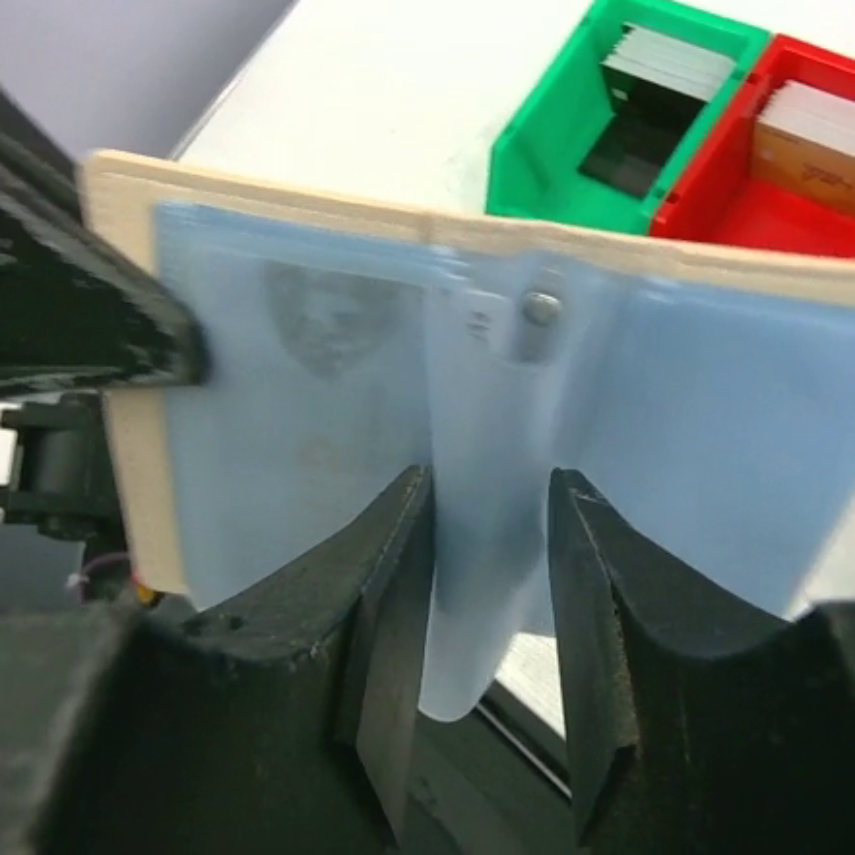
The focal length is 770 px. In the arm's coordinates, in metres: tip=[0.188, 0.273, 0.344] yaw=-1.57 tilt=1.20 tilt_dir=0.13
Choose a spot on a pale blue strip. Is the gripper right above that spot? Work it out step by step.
Pale blue strip: at (472, 584)
Spot straight below the gripper: (490, 482)
Error right in the image ~ -0.005 m
Error up in the image ~ -0.019 m
Image right, in the arm's axes = (cos(yaw), sin(yaw)) = (cos(-1.57), sin(-1.57)) = (0.001, -1.000)
Image up, in the arm's axes = (-sin(yaw), cos(yaw)) = (1.000, 0.001)
Move = error right * image right + error up * image up = -0.005 * (0.001, -1.000) + (-0.019) * (1.000, 0.001) = (-0.019, 0.005) m
New position = tip + move = (0.188, 0.273) + (-0.019, 0.005) = (0.169, 0.278) m
Distance to move = sqrt((-0.019)**2 + 0.005**2) = 0.01965 m
Lined up (within 0.02 m)? 0.01965 < 0.02, so yes
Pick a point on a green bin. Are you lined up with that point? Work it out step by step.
Green bin: at (549, 142)
Spot straight below the gripper: (490, 482)
Error right in the image ~ -0.062 m (as if seen from straight overhead; perspective puts the point's pixel right of the landing spot)
Error up in the image ~ 0.295 m
Image right, in the arm's axes = (cos(yaw), sin(yaw)) = (cos(-1.57), sin(-1.57)) = (0.001, -1.000)
Image up, in the arm's axes = (-sin(yaw), cos(yaw)) = (1.000, 0.001)
Move = error right * image right + error up * image up = -0.062 * (0.001, -1.000) + 0.295 * (1.000, 0.001) = (0.295, 0.062) m
New position = tip + move = (0.188, 0.273) + (0.295, 0.062) = (0.483, 0.335) m
Distance to move = sqrt(0.295**2 + 0.062**2) = 0.301 m
Lined up (within 0.02 m)? 0.301 >= 0.02, so no
